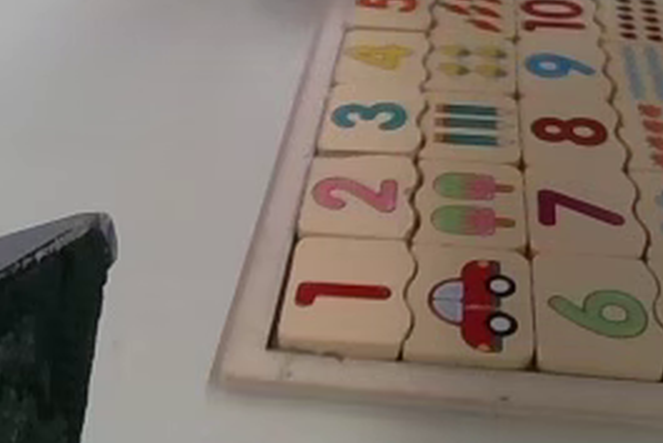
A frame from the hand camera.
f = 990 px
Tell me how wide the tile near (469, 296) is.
2.7 centimetres
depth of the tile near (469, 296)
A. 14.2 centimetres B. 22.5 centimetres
B
